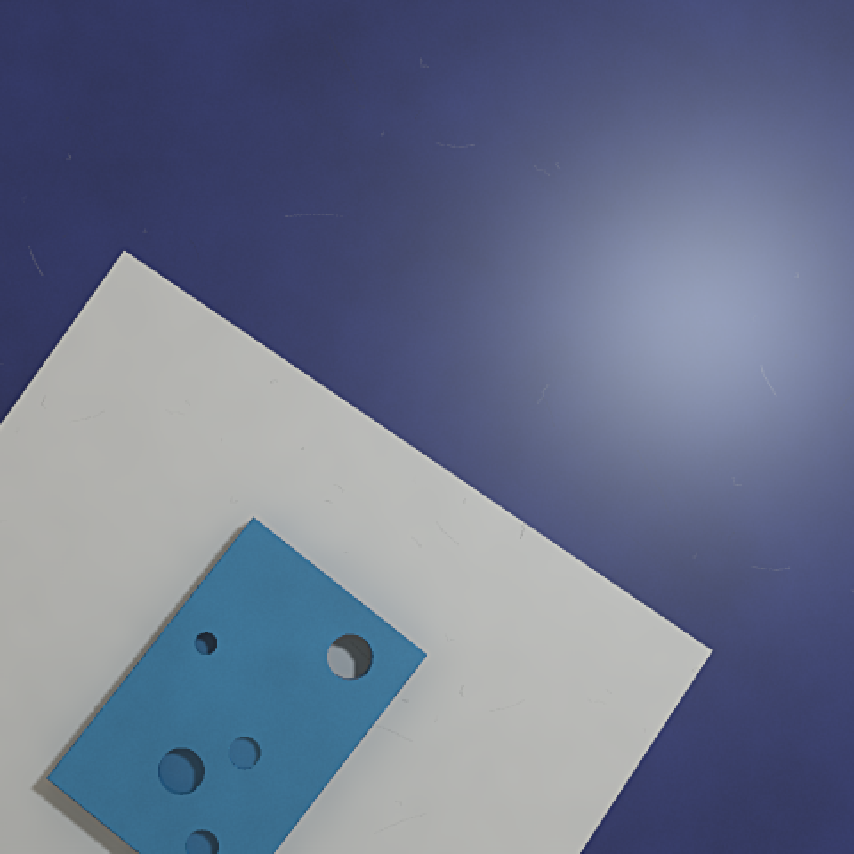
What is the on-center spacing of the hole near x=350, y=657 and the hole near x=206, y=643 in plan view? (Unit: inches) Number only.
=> 2
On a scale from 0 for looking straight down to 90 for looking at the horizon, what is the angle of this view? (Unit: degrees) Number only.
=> 8
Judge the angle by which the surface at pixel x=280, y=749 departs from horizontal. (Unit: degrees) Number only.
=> 0
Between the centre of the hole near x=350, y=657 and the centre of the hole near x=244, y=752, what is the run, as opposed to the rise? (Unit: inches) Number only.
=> 2
